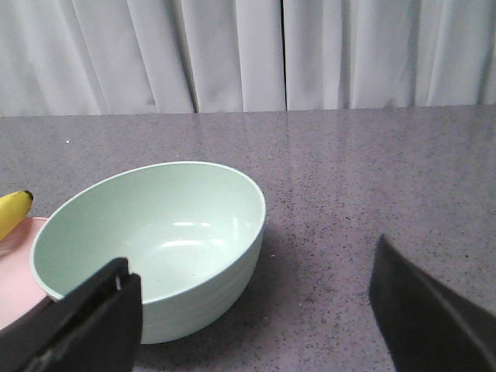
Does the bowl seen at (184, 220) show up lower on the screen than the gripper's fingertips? No
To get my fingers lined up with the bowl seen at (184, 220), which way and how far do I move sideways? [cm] 7.4cm left
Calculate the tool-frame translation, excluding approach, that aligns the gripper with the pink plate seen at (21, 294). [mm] 238mm left, 183mm down
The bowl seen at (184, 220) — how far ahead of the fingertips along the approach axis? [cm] Roughly 29.0cm
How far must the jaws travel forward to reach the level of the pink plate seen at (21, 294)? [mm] Roughly 233mm
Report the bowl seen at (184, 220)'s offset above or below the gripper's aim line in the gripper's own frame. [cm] 12.7cm down
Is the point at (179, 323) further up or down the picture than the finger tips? Down
